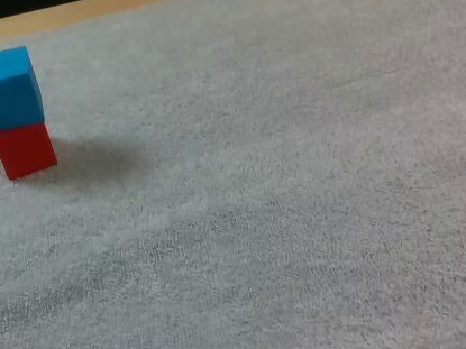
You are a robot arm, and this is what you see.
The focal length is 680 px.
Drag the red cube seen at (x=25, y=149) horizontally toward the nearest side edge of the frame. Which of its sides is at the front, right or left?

Left.

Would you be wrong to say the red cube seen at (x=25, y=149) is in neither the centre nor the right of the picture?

No.

